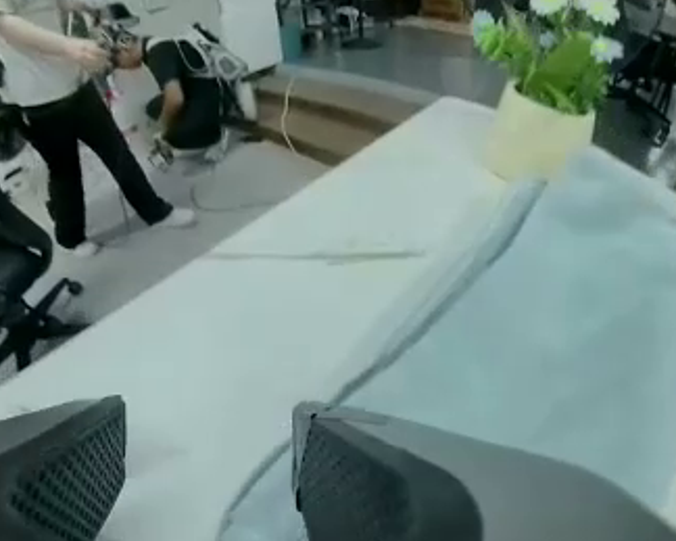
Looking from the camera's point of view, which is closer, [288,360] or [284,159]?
[288,360]

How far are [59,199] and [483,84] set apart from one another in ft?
8.597

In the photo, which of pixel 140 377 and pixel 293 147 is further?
pixel 293 147

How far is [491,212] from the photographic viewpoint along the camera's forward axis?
28.5 cm

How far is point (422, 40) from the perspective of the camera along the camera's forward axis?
9.863ft

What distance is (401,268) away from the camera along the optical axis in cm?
23.6

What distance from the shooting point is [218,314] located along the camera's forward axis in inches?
7.72

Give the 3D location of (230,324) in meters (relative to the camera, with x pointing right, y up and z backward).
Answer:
(-0.066, -0.036, -0.192)

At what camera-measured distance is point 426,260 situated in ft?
0.796

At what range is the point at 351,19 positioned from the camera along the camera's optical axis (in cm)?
316.2

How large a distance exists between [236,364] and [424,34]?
13.875 ft

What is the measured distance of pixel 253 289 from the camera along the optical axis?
0.213 m

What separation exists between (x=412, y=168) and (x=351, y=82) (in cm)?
215.6

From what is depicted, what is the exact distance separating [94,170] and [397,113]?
6.852 ft

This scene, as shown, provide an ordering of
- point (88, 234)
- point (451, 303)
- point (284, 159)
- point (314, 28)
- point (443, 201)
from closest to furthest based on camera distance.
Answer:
1. point (451, 303)
2. point (443, 201)
3. point (88, 234)
4. point (284, 159)
5. point (314, 28)

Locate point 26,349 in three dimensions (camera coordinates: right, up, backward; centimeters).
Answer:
(-102.0, -30.6, -70.5)

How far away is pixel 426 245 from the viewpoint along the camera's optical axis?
253mm

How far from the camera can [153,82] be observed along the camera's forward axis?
69.03 inches

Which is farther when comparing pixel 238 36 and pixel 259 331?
pixel 238 36

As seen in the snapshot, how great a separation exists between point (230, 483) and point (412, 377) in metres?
0.111

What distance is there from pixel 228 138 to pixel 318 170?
0.770m

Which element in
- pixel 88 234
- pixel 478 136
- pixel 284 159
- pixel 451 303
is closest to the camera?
pixel 451 303

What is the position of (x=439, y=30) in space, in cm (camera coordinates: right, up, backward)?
(145.6, 282.1, -348.7)
